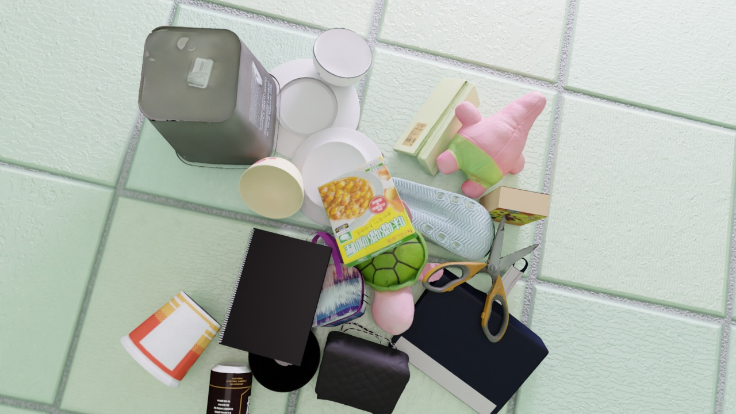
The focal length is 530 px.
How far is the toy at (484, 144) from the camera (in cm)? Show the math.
Opposite edges: (438, 170), (544, 95)
Real span ~ 24.4 cm
Apparent span = sqrt((544 - 438)**2 + (170 - 95)**2) = 130 px
Depth = focal length * real span / apparent span = 530 * 24.4 / 130 = 99.5 cm
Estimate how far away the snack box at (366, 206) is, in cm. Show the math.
Opposite edges: (345, 172), (382, 253)
Real span ~ 15.5 cm
Apparent span = sqrt((382 - 345)**2 + (253 - 172)**2) = 89 px
Depth = focal length * real span / apparent span = 530 * 15.5 / 89 = 92.3 cm
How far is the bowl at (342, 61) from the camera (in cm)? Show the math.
Opposite edges: (312, 56), (372, 56)
Real span ~ 11.5 cm
Apparent span = 372 - 312 = 60 px
Depth = focal length * real span / apparent span = 530 * 11.5 / 60 = 101.6 cm
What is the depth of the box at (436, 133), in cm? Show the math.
Opposite edges: (472, 84), (419, 164)
Real span ~ 18.8 cm
Apparent span = sqrt((472 - 419)**2 + (164 - 84)**2) = 96 px
Depth = focal length * real span / apparent span = 530 * 18.8 / 96 = 103.8 cm
